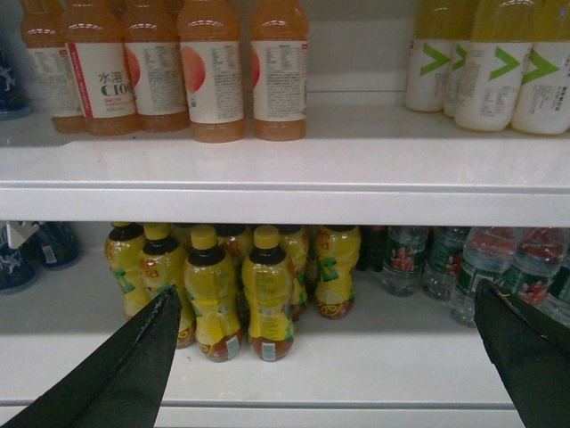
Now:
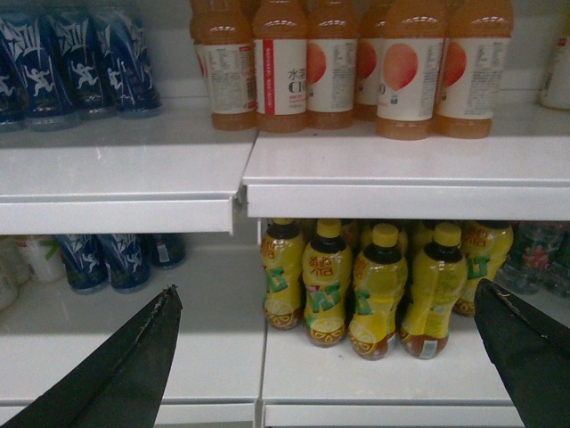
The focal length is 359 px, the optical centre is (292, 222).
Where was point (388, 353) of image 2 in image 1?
[233, 355]
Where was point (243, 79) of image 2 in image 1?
[71, 82]
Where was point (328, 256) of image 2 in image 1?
[153, 258]
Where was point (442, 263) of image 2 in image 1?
[258, 266]
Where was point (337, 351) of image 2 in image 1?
[187, 353]
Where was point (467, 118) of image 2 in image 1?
[272, 120]
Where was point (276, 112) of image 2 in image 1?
[94, 116]
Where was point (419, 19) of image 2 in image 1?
[204, 22]
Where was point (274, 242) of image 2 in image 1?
[111, 243]
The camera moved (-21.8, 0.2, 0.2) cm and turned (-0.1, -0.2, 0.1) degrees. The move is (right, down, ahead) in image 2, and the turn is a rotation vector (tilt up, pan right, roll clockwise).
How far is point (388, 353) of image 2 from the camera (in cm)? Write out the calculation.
Same point in image 1: (233, 355)
Lens distortion: small
Without the rotation = (233, 355) rotated by (0.1, 0.2, -0.1) degrees = (235, 354)
Disparity in x = 235 − 388 = -153 px
Pixels from centre = 235 − 292 = -57 px
Depth = (focal length × move right − pixels from centre × move ahead) ÷ disparity = (359 × (-21.8) − (-57) × 0.2) ÷ (-153) = (-7826.2 − (-11.4)) ÷ (-153) = -7814.8 ÷ (-153) = 51.1 cm
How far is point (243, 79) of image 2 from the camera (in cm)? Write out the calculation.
Same point in image 1: (71, 82)
Lens distortion: small
Without the rotation = (71, 82) rotated by (0.1, 0.2, -0.1) degrees = (72, 82)
Disparity in x = 72 − 243 = -171 px
Pixels from centre = 72 − 292 = -220 px
Depth = (focal length × move right − pixels from centre × move ahead) ÷ disparity = (359 × (-21.8) − (-220) × 0.2) ÷ (-171) = (-7826.2 − (-44)) ÷ (-171) = -7782.2 ÷ (-171) = 45.5 cm
